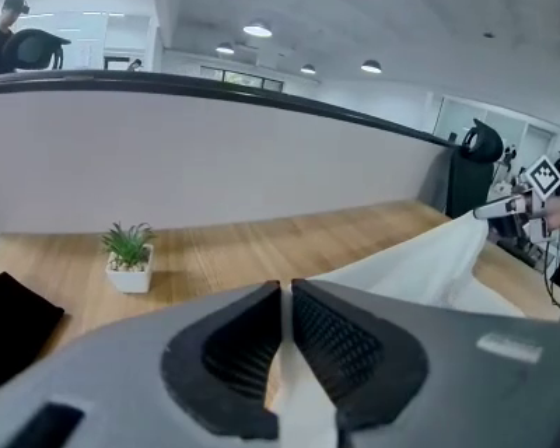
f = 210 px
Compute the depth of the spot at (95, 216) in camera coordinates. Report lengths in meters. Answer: 0.286 meters
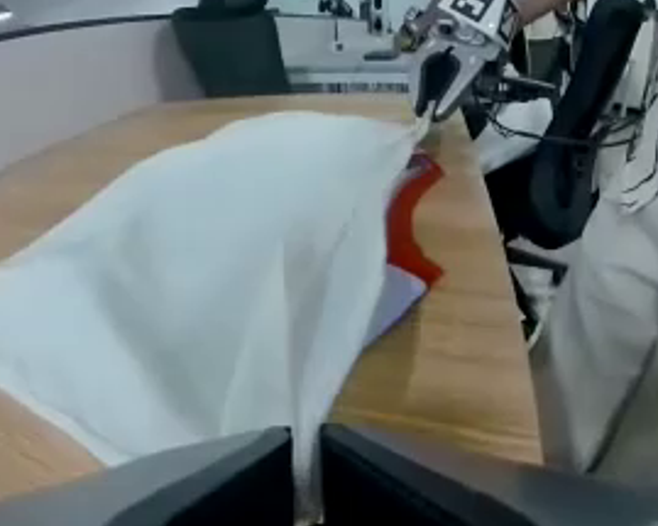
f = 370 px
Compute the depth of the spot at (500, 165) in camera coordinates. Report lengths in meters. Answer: 0.963 meters
